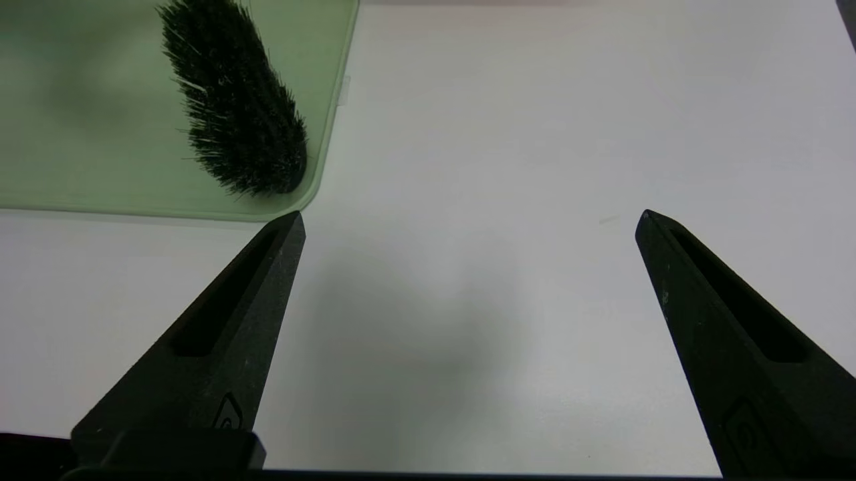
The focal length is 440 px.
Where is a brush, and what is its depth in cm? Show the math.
Position in the image: (248, 129)
Edge pixels: (185, 108), (280, 82)
Span in the image = sqrt((280 - 185)^2 + (108 - 82)^2) = 98 px
Physical span: about 5.9 cm
Depth = focal length * physical span / span in the image = 440 * 5.9 / 98 = 26.5 cm
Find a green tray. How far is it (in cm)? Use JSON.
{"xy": [96, 154], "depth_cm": 33.0}
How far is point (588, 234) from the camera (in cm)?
29.1
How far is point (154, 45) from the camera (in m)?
0.373
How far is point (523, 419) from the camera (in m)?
0.248
